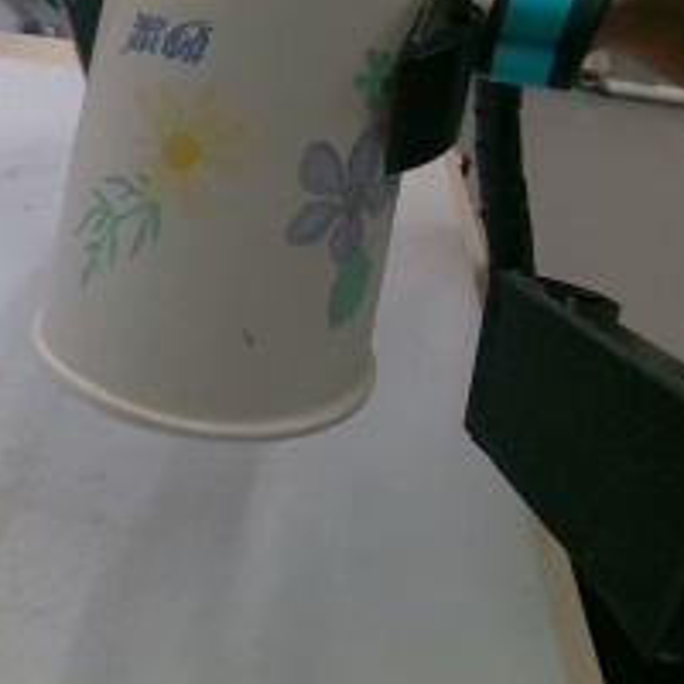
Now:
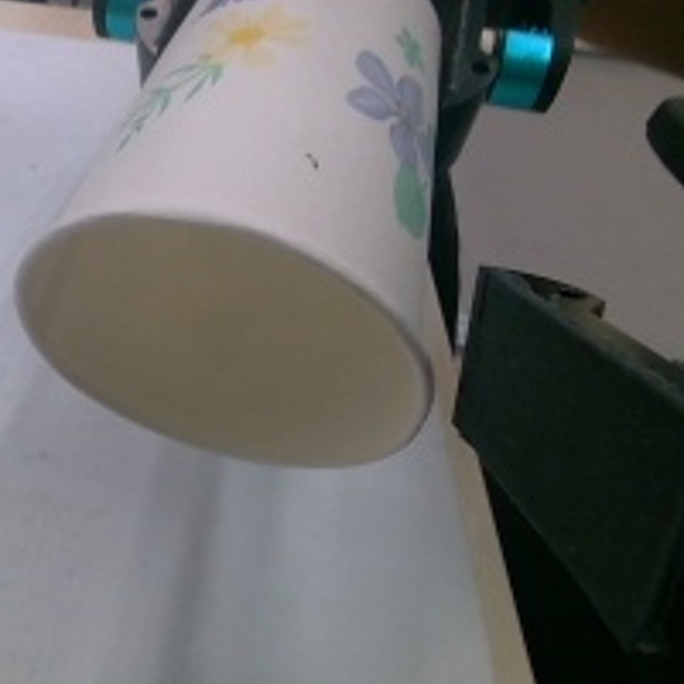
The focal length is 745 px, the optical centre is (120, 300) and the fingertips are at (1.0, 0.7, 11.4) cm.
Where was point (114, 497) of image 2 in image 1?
[171, 521]
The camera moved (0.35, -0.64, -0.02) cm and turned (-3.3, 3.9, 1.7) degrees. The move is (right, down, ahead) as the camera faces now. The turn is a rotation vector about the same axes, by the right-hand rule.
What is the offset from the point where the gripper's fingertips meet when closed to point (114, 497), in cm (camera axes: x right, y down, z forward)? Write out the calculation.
In image 1: (171, 521)
Lens distortion: small
Corrected for the turn = (171, 521) rotated by (3.3, -3.9, -1.7) degrees = (126, 474)
Shift in y = 474 - 497 = -23 px
Pixels from centre = 474 - 300 = 174 px
Depth = (focal length * move down - pixels from centre * move ahead) / shift = (745 * (-0.64) - 174 * (-0.02)) / (-23) = (-476.8 - (-3.48)) / (-23) = -473.32 / (-23) = 20.6 cm
Right of the camera = (x - centre x) * depth / focal length = (114 - 120) * 20.6 / 745 = -0.2 cm
Down from the camera = (y - centre y) * depth / focal length = (497 - 300) * 20.6 / 745 = 5.4 cm
Offset = (right, down, depth) - fingertips = (-0.2, 5.4, 20.6) - (1.0, 0.7, 11.4) = (-1.2, 4.7, 9.2) cm
Between the fingers? no
